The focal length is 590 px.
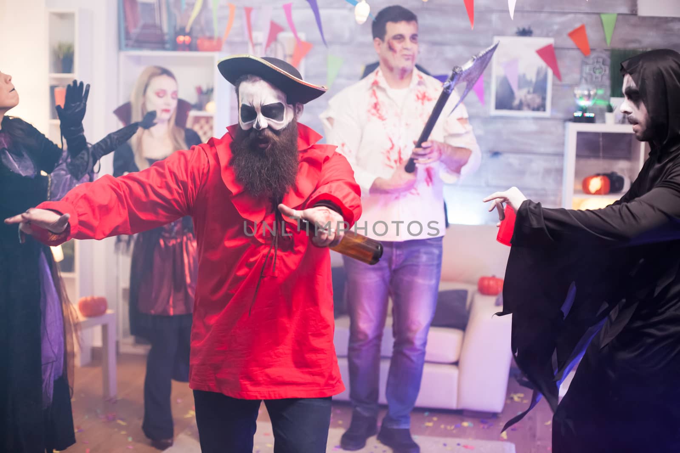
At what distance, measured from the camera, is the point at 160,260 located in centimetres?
272

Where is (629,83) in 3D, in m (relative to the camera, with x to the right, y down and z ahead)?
(0.78, -0.39, 1.59)

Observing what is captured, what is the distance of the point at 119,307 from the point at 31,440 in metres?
1.29

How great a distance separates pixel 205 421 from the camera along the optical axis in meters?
1.62

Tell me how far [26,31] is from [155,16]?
0.86 m

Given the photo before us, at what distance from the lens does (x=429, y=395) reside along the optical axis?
2785 mm

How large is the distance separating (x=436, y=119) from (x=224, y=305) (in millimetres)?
1406

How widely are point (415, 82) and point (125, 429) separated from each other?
6.70 ft

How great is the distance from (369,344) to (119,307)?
1.55 m

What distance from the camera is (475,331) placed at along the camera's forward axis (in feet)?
8.96

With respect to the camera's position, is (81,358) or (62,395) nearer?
(62,395)

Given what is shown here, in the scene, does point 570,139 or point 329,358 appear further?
point 570,139

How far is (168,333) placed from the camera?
264 centimetres

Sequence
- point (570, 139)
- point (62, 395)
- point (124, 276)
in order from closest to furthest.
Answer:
point (62, 395), point (570, 139), point (124, 276)

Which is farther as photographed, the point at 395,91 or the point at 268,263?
the point at 395,91

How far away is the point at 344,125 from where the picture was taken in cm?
270

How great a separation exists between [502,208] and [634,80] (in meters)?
0.48

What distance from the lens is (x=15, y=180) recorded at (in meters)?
2.08

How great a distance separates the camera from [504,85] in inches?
113

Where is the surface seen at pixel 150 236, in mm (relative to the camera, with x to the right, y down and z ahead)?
(-893, 48, 2758)

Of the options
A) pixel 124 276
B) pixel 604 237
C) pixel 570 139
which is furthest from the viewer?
pixel 124 276

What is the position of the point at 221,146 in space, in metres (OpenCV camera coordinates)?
(-0.35, -0.23, 1.71)

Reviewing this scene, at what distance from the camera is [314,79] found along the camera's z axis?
2941mm
